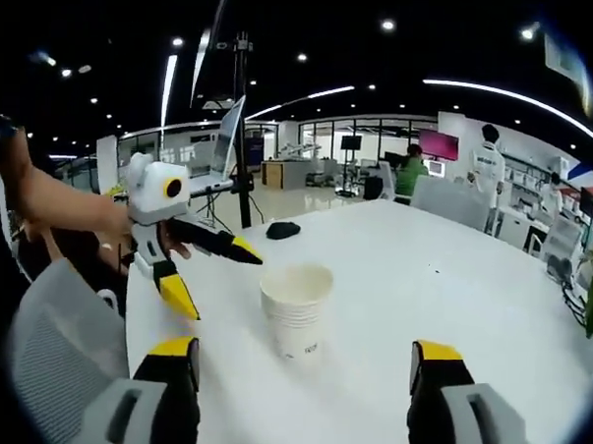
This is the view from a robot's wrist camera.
Is the spot at (428,207) at less than 700 mm from the camera? Answer: No.
From the spot at (358,160), how far is the spot at (295,343) (mm)? Answer: 5397 mm.
Report the depth value at the spot at (365,129). Give it in mm. Answer: 5049 mm.
In the actual world, the spot at (365,129) is how far from the spot at (353,402) (mm)? Answer: 5915 mm.
Is the camera closer to the spot at (295,343) than to the spot at (442,273)? Answer: Yes.
Of the spot at (358,160) and the spot at (353,402), which one is farther from the camera? Answer: The spot at (358,160).
Could you work out the distance between the spot at (442,273) and the spot at (428,207) (mm)? Answer: 660 mm.
